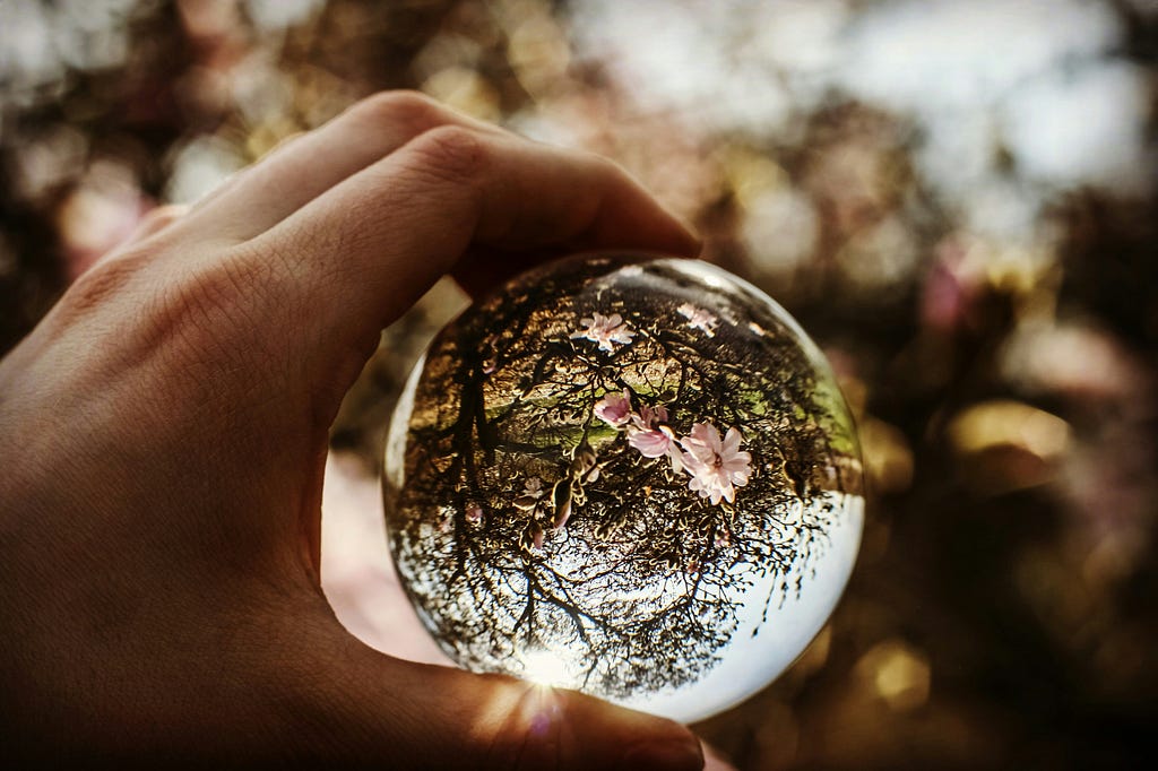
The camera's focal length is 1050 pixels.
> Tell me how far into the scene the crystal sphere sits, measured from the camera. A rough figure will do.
17 cm.
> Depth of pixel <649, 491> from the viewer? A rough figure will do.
17 cm.
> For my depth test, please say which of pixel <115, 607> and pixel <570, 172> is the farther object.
Pixel <570, 172>.
